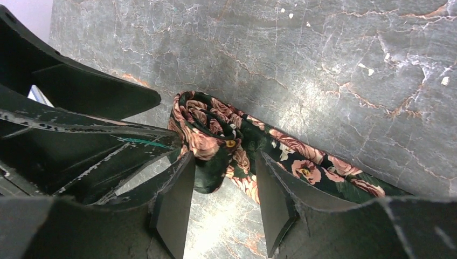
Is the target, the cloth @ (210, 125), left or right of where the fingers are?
left

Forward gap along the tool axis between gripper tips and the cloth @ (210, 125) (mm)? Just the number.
27

